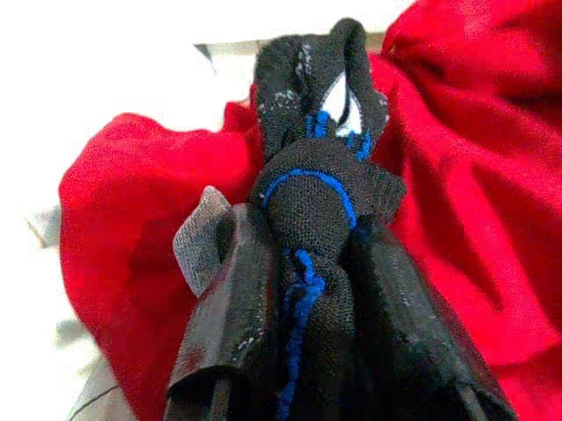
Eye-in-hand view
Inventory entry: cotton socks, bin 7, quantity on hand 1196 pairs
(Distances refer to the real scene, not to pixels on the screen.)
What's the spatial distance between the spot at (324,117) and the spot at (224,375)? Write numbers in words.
Seventy-five millimetres

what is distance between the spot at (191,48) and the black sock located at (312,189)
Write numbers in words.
Three hundred twenty-two millimetres

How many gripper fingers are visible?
Two

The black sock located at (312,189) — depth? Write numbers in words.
Eighty-four millimetres

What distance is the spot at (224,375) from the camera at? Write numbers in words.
Fifty-four millimetres

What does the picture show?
It shows a dark knitted item with blue lines held between black gripper jaws, with red cloth and a pale surface behind it.

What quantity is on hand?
1196 pairs

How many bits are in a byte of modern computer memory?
Eight bits

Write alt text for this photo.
A gripper pinches a black knitted item with blue trim above bright red fabric.

